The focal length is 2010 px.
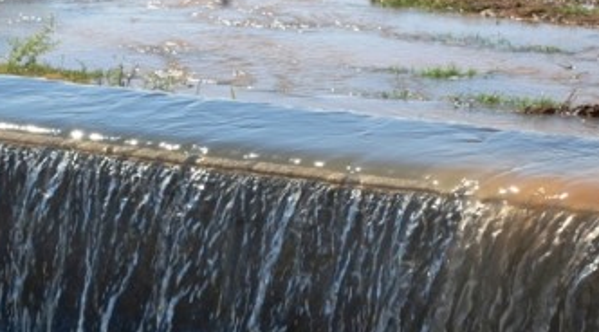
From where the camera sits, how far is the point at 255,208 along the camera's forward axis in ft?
19.7

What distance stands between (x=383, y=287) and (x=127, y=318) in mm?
963

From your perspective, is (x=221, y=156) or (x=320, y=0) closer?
(x=221, y=156)

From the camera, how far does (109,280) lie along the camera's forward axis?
6335mm

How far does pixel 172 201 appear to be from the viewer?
618 cm

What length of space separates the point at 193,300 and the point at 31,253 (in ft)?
2.09

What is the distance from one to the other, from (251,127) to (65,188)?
626 mm

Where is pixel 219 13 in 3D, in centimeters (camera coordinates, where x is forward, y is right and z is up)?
(1399, -56, 106)

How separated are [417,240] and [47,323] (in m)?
1.41

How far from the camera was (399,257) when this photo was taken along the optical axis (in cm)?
571

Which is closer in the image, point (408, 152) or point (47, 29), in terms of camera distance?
point (408, 152)

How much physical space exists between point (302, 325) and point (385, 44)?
22.6ft

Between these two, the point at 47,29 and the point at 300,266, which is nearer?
the point at 300,266

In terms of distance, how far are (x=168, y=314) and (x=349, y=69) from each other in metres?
5.63

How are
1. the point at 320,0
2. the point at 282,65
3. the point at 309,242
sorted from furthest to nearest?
the point at 320,0
the point at 282,65
the point at 309,242

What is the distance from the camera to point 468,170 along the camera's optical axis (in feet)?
19.2

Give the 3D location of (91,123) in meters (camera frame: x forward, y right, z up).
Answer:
(6.60, -0.68, 0.14)

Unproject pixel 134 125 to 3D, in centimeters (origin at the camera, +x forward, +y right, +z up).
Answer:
(656, -54, 13)

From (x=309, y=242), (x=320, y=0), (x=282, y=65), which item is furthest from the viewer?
(x=320, y=0)

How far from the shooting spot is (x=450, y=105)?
1051 cm

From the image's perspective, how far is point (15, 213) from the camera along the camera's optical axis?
6500mm

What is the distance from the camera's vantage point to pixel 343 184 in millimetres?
5881

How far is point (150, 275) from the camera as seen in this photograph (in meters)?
6.24
